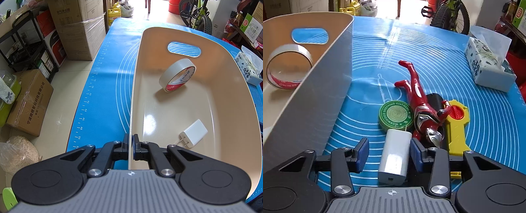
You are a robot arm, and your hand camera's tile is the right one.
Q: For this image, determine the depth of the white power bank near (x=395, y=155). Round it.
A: Estimated at 15 cm.
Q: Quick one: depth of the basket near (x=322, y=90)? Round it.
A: 15 cm or so.
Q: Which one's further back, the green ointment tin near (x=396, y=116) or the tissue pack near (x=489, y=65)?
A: My answer is the tissue pack.
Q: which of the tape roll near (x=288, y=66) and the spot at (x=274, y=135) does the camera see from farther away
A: The tape roll near (x=288, y=66).
